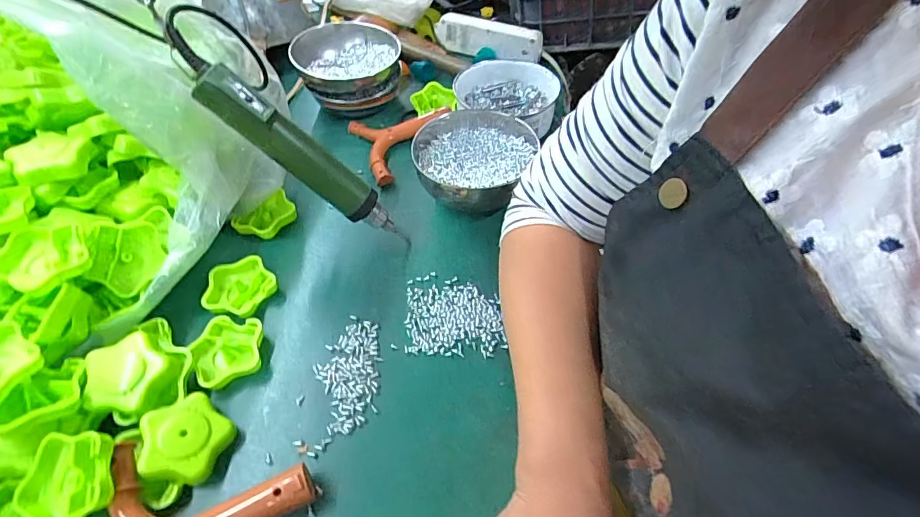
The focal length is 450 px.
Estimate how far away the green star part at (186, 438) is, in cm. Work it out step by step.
Opposite edges: (139, 431), (236, 431)
Real size across the view ~ 7.8 cm
Size in the image = 236 - 139 = 97 px
Depth = focal length * real size / size in the image = 450 * 7.8 / 97 = 36.2 cm
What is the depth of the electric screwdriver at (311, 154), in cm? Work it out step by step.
Opposite edges: (200, 74), (408, 240)
Real size across the view ~ 26.5 cm
Size in the image = sqrt((408 - 200)**2 + (240 - 74)**2) = 266 px
Depth = focal length * real size / size in the image = 450 * 26.5 / 266 = 44.8 cm
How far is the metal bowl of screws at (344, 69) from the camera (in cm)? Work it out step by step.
Opposite edges: (288, 57), (400, 57)
Real size across the view ~ 16.2 cm
Size in the image = 400 - 288 = 112 px
Depth = focal length * real size / size in the image = 450 * 16.2 / 112 = 65.1 cm
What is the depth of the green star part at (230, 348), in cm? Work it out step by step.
Opposite edges: (187, 346), (261, 346)
Real size across the view ~ 6.9 cm
Size in the image = 261 - 187 = 74 px
Depth = focal length * real size / size in the image = 450 * 6.9 / 74 = 42.0 cm
